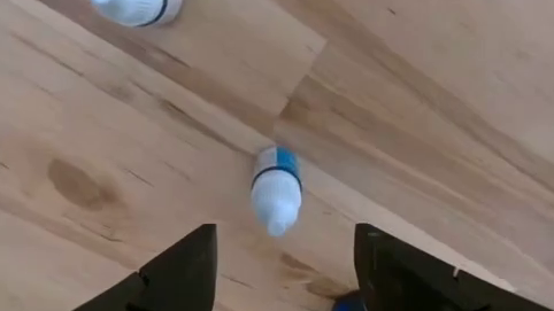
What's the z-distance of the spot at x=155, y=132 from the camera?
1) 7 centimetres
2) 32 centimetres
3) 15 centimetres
3) 15 centimetres

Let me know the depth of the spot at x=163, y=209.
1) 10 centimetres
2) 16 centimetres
2) 16 centimetres

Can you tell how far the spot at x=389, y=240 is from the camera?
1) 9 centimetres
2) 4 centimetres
1) 9 centimetres

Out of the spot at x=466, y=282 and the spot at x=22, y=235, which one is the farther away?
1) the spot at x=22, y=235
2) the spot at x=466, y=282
1) the spot at x=22, y=235

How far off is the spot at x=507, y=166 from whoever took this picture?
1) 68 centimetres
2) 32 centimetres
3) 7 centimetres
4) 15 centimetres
4) 15 centimetres

